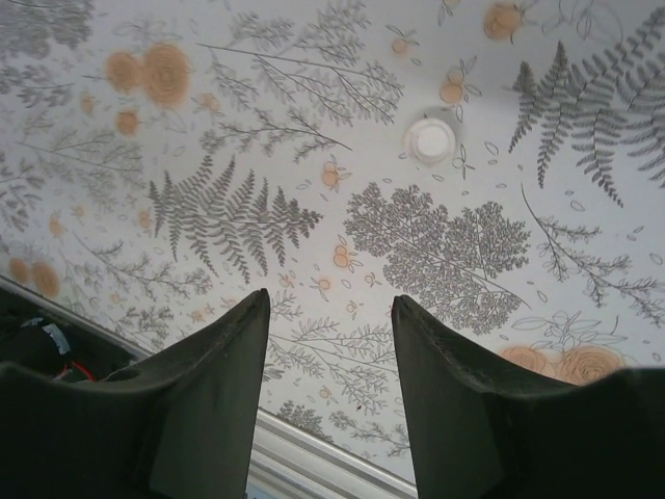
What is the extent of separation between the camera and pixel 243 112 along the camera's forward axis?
296mm

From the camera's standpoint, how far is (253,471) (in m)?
0.392

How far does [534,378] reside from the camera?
0.240 feet

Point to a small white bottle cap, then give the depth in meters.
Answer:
(430, 140), 0.255 meters

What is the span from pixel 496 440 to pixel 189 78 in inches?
12.59

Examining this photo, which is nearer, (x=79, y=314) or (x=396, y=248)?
(x=396, y=248)

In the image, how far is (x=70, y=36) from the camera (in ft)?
1.091

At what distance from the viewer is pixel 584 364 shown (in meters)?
0.259

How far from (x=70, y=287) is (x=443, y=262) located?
0.374 metres

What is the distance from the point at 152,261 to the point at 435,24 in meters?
0.295

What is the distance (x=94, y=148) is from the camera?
35.5 centimetres

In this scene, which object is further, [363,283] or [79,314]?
[79,314]

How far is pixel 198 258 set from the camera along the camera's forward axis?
0.346 metres

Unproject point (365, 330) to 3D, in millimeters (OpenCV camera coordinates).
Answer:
(23, 62, 308)

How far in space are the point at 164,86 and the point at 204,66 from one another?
40 millimetres

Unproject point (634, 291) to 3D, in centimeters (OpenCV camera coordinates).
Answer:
(17.6, 2.6, 23.8)

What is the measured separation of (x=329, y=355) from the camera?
1.067ft

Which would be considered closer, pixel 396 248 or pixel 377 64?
pixel 377 64
